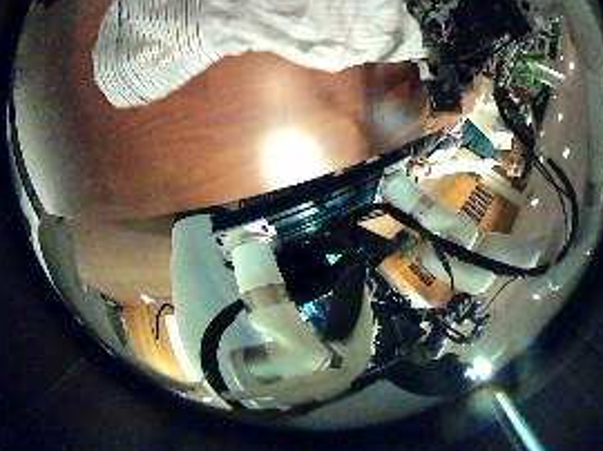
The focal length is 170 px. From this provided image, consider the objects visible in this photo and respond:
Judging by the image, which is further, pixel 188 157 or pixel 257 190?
pixel 257 190

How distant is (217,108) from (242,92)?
0.031m

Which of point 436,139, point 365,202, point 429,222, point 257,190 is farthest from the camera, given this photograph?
point 436,139

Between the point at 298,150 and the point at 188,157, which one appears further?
the point at 298,150

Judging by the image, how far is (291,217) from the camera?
0.427 m

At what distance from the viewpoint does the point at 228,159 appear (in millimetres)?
188

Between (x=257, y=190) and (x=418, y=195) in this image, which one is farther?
(x=418, y=195)

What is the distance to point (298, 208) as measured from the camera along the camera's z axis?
16.07 inches

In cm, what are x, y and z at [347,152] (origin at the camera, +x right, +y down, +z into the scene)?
(7.6, -11.3, 25.7)

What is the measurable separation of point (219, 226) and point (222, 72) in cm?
31.9

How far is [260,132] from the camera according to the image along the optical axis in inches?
6.81

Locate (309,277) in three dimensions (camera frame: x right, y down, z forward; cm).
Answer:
(2.0, 15.5, 53.3)

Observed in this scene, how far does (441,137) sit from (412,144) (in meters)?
0.195

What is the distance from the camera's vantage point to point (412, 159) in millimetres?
782

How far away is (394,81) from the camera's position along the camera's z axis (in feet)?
0.567

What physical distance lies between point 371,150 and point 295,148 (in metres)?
0.160

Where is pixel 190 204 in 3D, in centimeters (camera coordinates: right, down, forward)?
(-15.3, -1.3, 22.5)

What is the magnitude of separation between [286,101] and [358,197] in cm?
39.5

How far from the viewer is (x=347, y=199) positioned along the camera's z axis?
0.476 metres

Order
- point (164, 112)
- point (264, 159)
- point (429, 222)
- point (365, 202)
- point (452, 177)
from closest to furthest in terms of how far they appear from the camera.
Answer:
1. point (164, 112)
2. point (264, 159)
3. point (429, 222)
4. point (365, 202)
5. point (452, 177)

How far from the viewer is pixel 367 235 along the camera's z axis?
0.607 meters

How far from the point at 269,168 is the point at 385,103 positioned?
0.215m

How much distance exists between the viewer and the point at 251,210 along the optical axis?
0.397 meters
